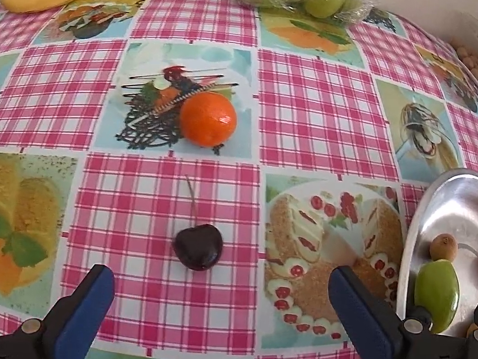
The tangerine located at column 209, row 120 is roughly 3.8 cm across.
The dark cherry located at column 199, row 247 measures 2.7 cm across.
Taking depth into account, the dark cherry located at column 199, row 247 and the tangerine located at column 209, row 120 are 7.7 cm apart.
